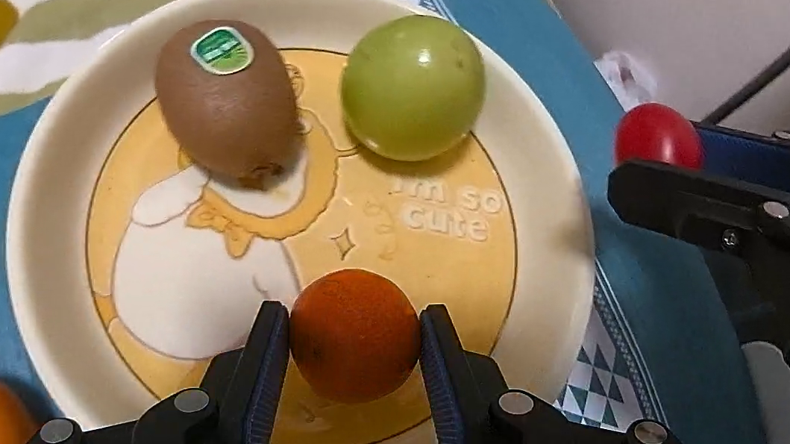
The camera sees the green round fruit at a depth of 5.8 in.
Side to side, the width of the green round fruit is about 2.0 in.
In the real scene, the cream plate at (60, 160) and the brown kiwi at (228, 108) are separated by 2.6 in, point to point.
